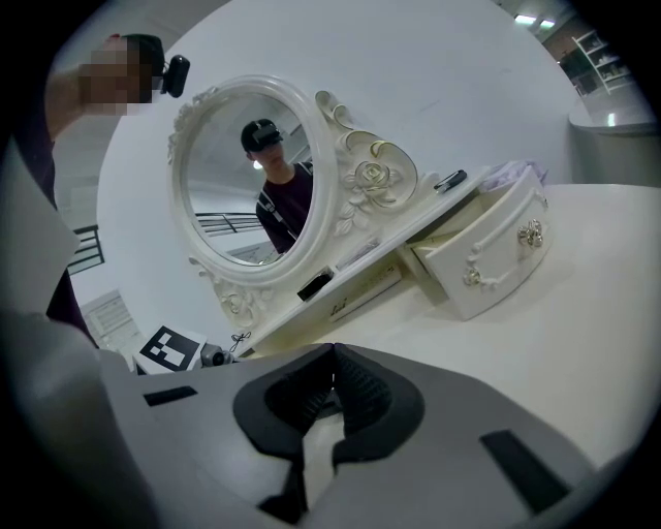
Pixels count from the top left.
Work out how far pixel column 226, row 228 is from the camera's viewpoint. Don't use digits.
one hundred forty-one inches
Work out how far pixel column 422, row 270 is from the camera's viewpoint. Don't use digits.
nine inches
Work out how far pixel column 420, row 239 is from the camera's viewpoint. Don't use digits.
eight inches
